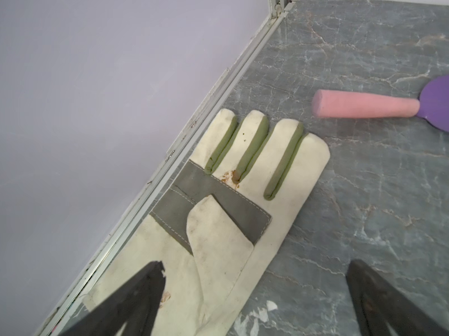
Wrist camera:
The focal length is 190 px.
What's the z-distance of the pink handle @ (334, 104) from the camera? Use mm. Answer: Looking through the camera, the pink handle @ (334, 104) is about 188 millimeters away.
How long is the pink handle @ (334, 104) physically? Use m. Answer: Physically, the pink handle @ (334, 104) is about 0.106 meters in length.
